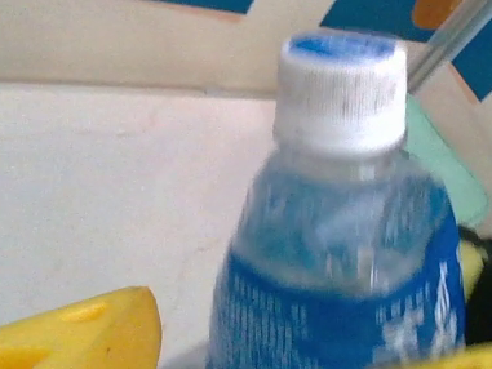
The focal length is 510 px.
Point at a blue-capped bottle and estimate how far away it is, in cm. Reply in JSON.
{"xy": [340, 281], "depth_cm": 11.6}
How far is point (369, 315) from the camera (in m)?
0.12
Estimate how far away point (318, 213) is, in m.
0.12
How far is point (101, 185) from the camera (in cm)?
55.5
